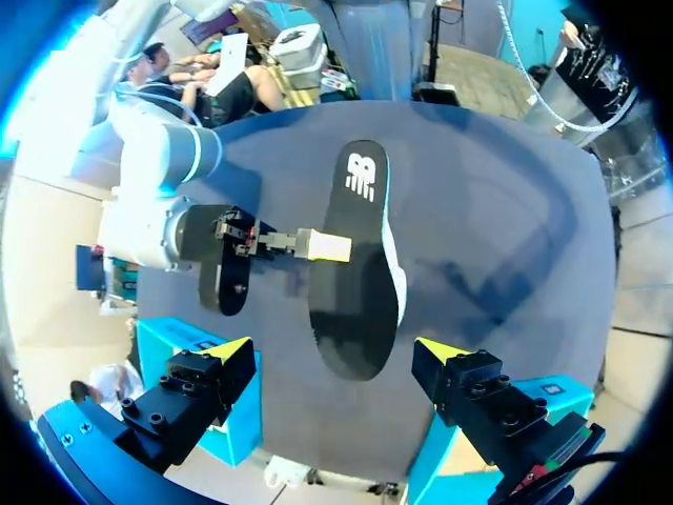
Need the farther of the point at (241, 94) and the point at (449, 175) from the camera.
The point at (241, 94)
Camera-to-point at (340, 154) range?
23.4 centimeters
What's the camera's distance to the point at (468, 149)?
39.0 centimeters
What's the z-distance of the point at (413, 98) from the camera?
88.8 centimeters
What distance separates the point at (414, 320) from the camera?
39.0 centimeters
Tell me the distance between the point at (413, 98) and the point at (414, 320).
110.1 centimeters
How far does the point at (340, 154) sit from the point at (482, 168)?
35.6 centimeters
